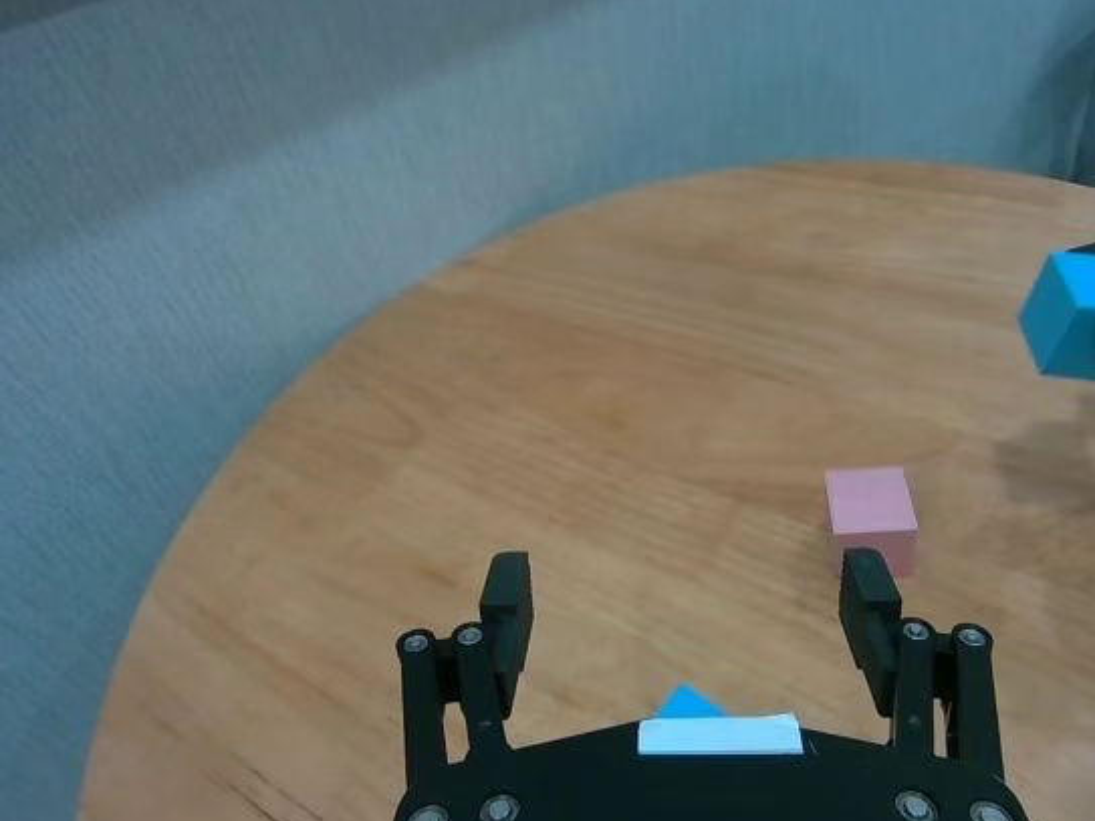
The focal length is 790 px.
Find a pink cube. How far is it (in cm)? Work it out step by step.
Pixel: (872, 509)
Edge pixels: (831, 522), (916, 522)
Span in pixels = 916 - 831 = 85 px
Actual span ~ 3.0 cm
Distance from the camera = focal length * actual span / span in pixels = 790 * 3.0 / 85 = 27.9 cm
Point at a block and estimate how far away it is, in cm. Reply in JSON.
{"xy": [1081, 289], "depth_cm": 24.7}
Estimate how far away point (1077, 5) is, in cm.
109.4
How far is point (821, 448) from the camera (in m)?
0.36
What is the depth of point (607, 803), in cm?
9.8
